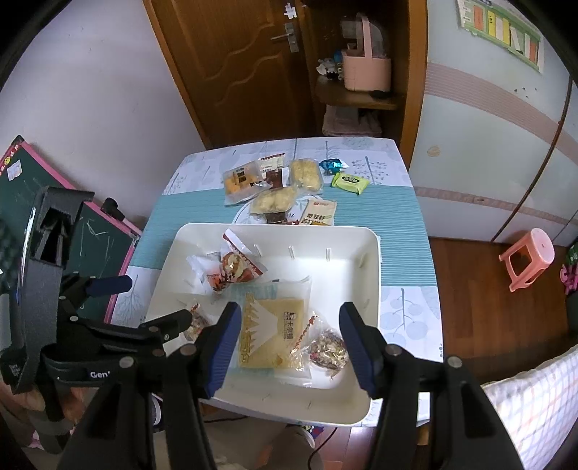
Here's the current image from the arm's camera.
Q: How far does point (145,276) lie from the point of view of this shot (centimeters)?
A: Close to 41.9cm.
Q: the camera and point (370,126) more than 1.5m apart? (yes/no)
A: no
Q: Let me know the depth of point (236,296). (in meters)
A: Approximately 0.356m.
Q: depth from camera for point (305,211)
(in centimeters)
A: About 41.6cm.
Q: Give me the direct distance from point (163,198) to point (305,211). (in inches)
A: Around 16.5in, point to point.
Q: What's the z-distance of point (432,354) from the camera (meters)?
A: 0.254m or so.
